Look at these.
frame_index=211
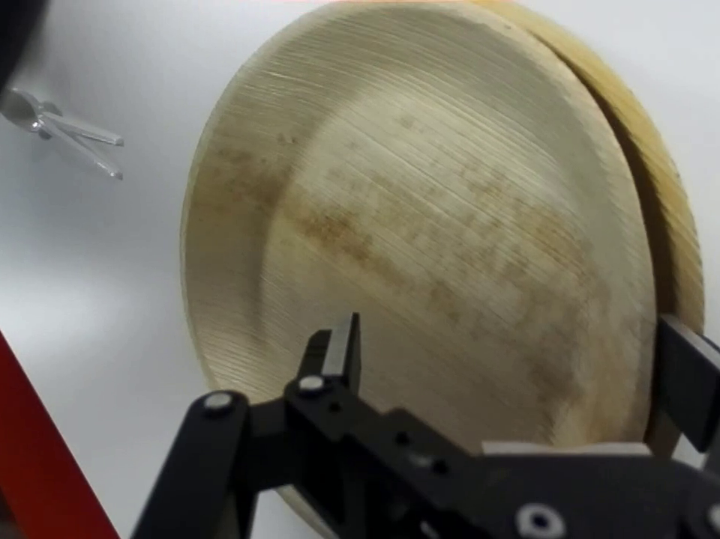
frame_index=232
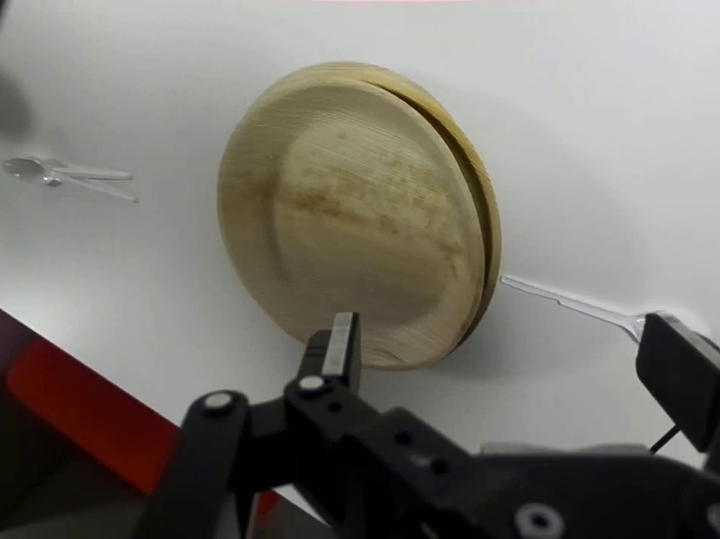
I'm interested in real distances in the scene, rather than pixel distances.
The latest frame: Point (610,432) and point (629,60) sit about 12.6 in from each other.
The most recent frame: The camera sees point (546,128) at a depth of 14.5 in.
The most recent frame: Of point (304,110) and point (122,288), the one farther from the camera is point (122,288).
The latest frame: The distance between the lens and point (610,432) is 17.9 in.
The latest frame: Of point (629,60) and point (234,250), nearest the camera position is point (629,60).
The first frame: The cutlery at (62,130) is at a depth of 18.0 in.
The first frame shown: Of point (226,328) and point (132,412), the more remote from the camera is point (132,412).
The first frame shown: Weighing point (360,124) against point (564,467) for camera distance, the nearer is point (564,467).
